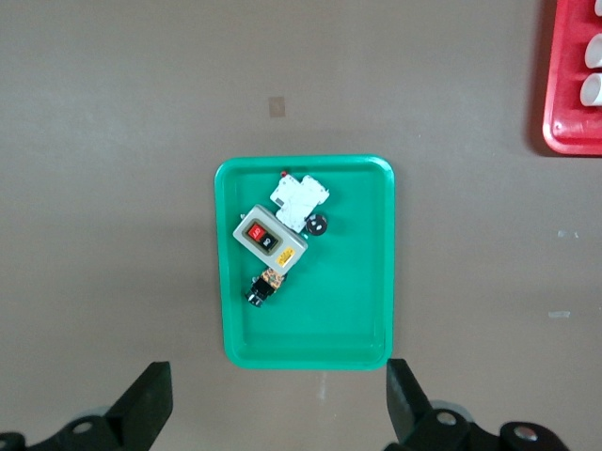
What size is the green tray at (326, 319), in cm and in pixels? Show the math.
Real span ≈ 33.1 cm
Edge pixels: (303, 156), (308, 368)
Span in the image = √((308 − 303)² + (368 − 156)²) = 212 px
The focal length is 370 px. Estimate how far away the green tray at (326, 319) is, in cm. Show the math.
Distance from the camera = focal length × real span ÷ span in the image = 370 × 33.1 ÷ 212 = 57.8 cm
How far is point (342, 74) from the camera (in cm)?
53.0
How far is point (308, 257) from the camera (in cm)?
57.4
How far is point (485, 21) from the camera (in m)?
0.506
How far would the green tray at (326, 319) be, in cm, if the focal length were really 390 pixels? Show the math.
Distance from the camera = focal length × real span ÷ span in the image = 390 × 33.1 ÷ 212 = 60.9 cm
